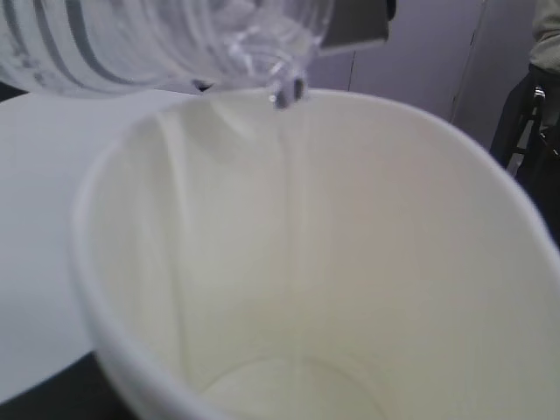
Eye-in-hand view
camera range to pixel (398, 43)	133 centimetres.
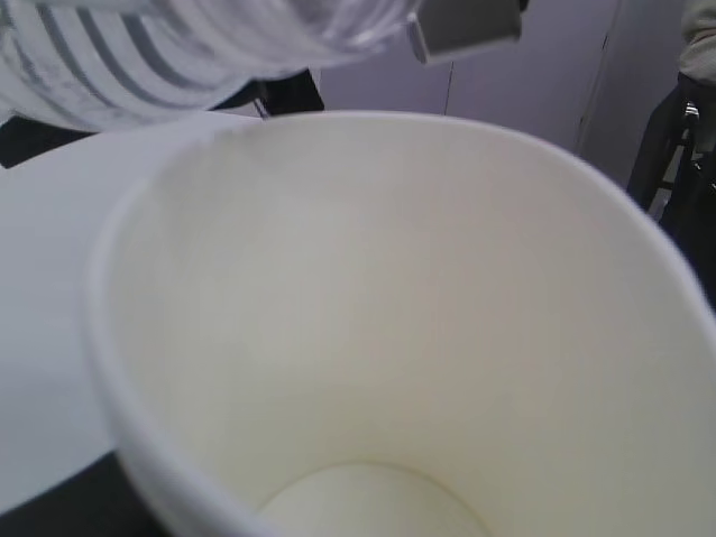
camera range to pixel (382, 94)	138 centimetres.
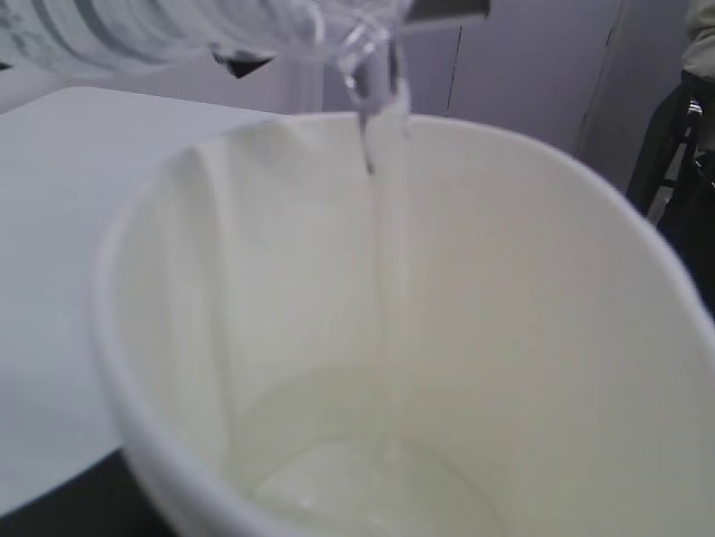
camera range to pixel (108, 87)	68 centimetres.
